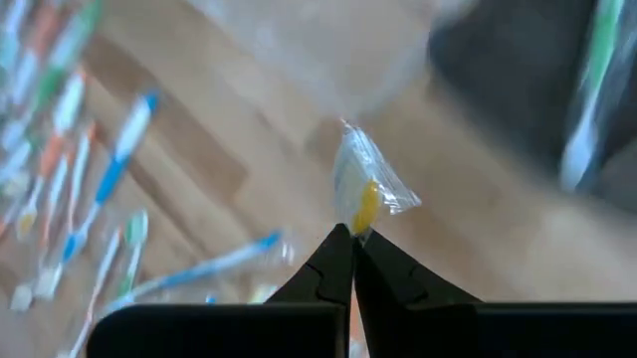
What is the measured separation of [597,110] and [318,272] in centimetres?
23.4

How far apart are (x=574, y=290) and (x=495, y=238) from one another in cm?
6.0

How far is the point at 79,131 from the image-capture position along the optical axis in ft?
1.031

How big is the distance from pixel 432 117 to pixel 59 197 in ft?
1.199

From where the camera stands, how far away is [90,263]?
31.4 cm

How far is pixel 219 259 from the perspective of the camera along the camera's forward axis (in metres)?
0.278

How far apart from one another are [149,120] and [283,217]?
0.156m

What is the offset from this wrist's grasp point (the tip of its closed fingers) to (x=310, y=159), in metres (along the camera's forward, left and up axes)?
(0.148, 0.022, 0.034)

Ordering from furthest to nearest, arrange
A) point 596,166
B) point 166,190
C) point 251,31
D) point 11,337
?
point 11,337 → point 166,190 → point 251,31 → point 596,166

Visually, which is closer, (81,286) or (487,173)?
(487,173)

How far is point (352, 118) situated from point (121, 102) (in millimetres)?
223

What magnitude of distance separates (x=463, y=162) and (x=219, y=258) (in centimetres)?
21.2

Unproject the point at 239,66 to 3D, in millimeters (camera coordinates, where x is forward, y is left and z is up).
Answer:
(271, 72, 95)

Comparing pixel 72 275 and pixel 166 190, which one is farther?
pixel 72 275

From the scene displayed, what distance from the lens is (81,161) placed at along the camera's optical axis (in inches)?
12.36

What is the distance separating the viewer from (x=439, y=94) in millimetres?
231

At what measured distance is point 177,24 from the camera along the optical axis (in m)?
0.285

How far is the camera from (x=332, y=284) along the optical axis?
64 mm

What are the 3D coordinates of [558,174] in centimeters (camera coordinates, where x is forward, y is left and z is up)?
(21.3, -15.7, 0.3)

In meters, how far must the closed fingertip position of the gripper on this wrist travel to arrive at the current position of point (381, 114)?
0.152

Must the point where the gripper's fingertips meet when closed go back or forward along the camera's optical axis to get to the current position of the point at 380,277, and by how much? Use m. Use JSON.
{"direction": "back", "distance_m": 0.040}

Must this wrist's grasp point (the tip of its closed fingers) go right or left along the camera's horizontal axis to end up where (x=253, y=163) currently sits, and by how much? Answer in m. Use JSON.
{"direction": "left", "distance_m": 0.071}

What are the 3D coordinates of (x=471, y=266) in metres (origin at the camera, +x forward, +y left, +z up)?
(0.229, -0.105, -0.063)

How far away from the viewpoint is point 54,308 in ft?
1.074

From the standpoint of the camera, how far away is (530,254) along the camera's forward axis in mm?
219

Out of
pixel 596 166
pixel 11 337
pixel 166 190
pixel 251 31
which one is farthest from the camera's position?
pixel 11 337

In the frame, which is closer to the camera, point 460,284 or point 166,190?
point 460,284
